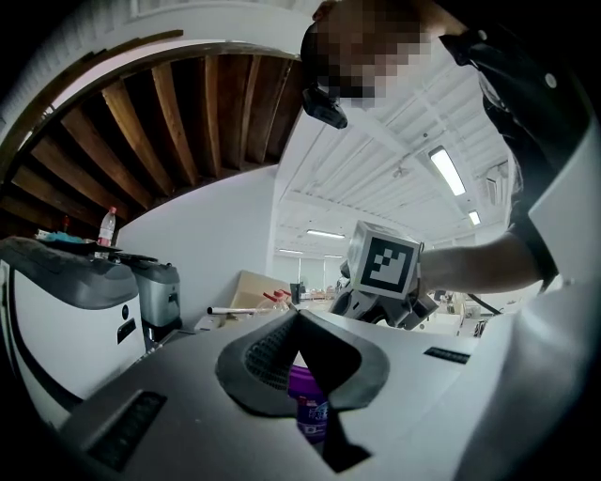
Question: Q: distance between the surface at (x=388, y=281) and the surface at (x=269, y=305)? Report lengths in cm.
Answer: Roughly 86.3 centimetres.

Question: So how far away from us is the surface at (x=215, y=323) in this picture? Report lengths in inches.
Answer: Depth: 36.0 inches.

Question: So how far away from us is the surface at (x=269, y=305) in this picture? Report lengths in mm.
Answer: The camera is 854 millimetres from the surface at (x=269, y=305).

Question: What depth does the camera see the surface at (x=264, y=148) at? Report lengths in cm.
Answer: Around 135.1 centimetres.

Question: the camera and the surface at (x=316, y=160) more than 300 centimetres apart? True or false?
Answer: False.

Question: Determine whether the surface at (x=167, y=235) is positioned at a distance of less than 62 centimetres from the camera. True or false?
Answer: False.

